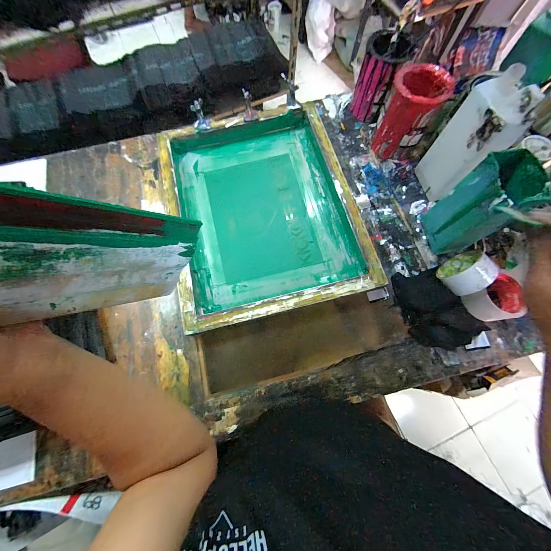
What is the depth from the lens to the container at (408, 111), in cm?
53.2
